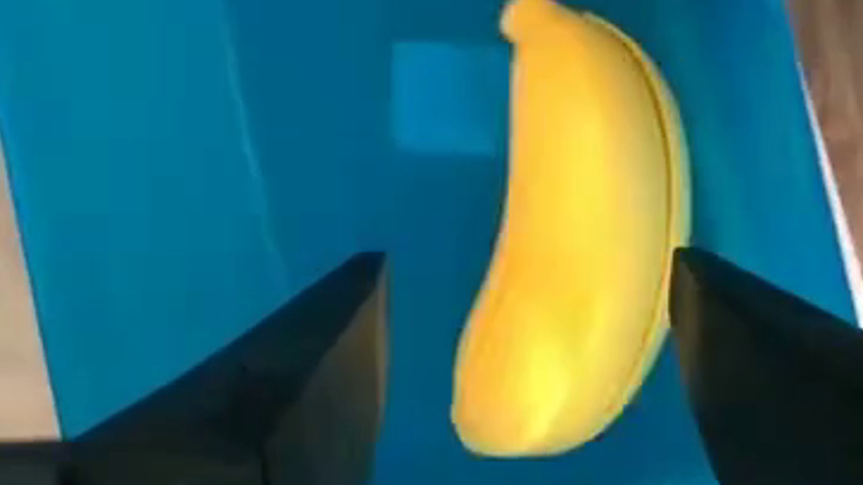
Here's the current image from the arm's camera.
Measured along the approach axis, the fingertips are short of the yellow banana at pixel [576, 231] by 3.0 cm.
The blue tupperware at pixel [120, 77] lies roughly 10.1 cm from the fingertips.
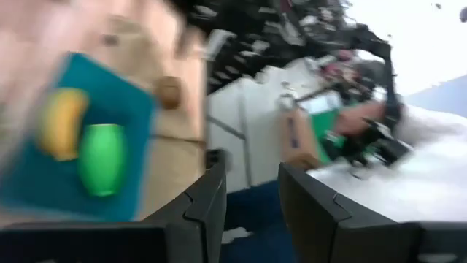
Measured along the approach axis, the fingertips are short of the tupperware at pixel [43, 176] by 14.2 cm.
